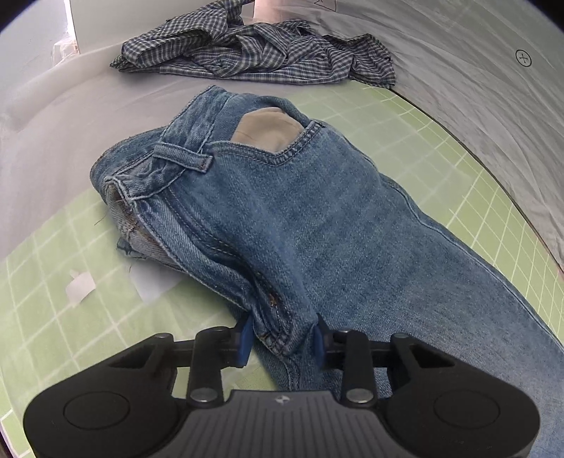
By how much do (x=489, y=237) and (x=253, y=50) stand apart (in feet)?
1.345

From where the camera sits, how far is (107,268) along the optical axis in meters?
0.175

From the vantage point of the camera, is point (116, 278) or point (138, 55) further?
point (138, 55)

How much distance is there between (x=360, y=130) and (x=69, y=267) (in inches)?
13.67

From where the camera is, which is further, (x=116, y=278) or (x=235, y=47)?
(x=235, y=47)

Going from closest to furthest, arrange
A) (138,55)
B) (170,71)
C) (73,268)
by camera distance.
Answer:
(73,268) → (138,55) → (170,71)

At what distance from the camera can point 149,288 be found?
175 mm

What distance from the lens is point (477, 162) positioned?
0.322 metres

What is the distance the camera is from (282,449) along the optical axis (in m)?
0.043

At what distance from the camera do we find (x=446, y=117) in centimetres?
33.4

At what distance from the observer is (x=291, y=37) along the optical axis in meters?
0.342

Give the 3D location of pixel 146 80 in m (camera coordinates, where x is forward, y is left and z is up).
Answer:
(0.298, 0.207, 0.270)

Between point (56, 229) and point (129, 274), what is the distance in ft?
0.346

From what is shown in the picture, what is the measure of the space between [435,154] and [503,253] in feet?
0.540

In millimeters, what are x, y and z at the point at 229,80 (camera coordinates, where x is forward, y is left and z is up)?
(310, 74, 252)

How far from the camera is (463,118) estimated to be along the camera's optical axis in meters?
0.316

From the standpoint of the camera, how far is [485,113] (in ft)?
0.931

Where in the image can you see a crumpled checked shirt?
[261,53]
